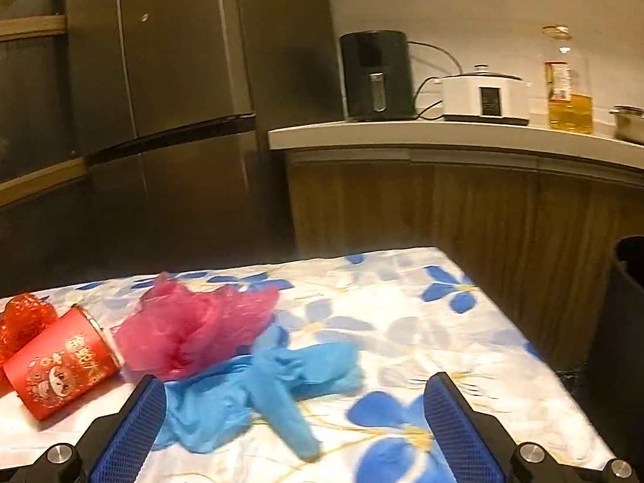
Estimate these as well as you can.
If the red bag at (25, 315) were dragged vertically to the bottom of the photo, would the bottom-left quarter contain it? yes
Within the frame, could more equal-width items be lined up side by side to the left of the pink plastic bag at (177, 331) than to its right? no
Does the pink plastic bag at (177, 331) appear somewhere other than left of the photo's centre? no
